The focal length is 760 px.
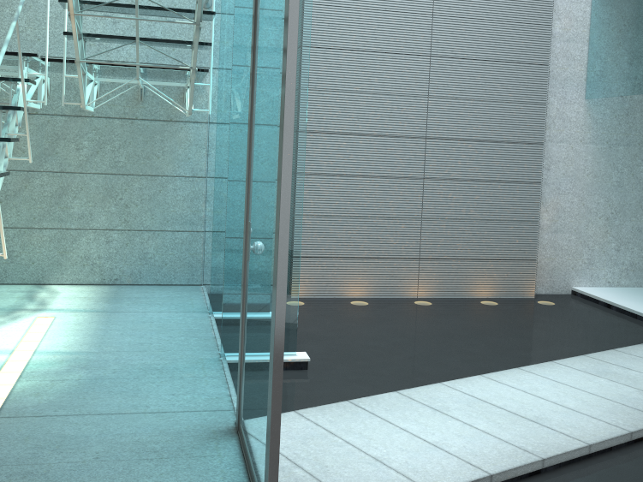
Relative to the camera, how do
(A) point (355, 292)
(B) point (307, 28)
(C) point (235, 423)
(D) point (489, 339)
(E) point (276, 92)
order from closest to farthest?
(E) point (276, 92), (C) point (235, 423), (B) point (307, 28), (D) point (489, 339), (A) point (355, 292)

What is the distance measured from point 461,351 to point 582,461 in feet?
4.99

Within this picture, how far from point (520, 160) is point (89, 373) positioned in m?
3.77

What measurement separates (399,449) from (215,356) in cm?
137

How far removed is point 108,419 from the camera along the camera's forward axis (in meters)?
2.99

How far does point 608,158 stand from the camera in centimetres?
629

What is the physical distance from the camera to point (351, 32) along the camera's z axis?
552cm

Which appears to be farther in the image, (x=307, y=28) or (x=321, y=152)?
(x=321, y=152)

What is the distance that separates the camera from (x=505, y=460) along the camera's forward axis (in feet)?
9.07

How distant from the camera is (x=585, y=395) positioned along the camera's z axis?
139 inches

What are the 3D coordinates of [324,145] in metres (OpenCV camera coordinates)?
(0.02, -0.71, 5.59)

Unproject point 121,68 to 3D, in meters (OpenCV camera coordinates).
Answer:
(-1.26, -1.08, 4.74)

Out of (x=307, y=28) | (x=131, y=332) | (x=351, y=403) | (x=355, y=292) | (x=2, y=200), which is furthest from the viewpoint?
(x=355, y=292)

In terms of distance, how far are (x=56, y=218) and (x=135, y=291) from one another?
2.55 feet

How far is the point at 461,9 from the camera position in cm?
568

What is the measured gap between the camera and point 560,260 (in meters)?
6.32

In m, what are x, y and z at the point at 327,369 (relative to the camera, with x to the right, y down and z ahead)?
(0.03, 0.66, 3.97)

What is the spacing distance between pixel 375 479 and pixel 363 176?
3.37 meters

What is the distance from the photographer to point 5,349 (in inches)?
152

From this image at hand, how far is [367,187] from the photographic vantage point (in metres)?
5.71

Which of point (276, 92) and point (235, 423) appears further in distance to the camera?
point (235, 423)

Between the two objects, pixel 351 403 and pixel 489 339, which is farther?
pixel 489 339

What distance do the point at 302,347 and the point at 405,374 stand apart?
695mm
